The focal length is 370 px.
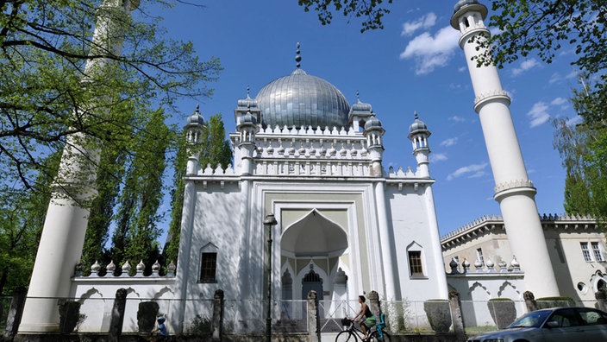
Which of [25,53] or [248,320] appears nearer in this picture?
[25,53]

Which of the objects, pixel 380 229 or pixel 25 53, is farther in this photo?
pixel 380 229

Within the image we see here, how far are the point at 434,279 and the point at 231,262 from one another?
8680 millimetres

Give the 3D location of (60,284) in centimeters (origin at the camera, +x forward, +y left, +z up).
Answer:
(1404, 911, -425)

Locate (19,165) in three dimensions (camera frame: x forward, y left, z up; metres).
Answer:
(9.34, 7.10, 0.14)

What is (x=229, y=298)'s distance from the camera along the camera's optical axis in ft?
48.3

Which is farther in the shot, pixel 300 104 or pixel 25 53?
pixel 300 104

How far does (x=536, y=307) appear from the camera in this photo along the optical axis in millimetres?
13430

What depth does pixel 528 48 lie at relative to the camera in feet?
31.3

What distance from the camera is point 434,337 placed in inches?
455

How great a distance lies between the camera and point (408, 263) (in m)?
16.2

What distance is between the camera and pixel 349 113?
23.8 metres

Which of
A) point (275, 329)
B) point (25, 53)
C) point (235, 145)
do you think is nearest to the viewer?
point (25, 53)

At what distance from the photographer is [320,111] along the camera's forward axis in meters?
23.7

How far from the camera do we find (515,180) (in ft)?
63.5

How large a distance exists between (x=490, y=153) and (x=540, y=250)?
5693mm

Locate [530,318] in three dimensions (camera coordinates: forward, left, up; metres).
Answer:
(7.88, -4.78, -3.10)

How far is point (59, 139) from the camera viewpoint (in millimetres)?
8898

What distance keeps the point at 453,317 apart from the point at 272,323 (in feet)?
19.9

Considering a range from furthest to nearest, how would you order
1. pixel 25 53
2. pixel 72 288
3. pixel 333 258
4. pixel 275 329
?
1. pixel 333 258
2. pixel 72 288
3. pixel 275 329
4. pixel 25 53

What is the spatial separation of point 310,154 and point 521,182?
10950 millimetres

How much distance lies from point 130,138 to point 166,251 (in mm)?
11686

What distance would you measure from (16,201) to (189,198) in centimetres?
662
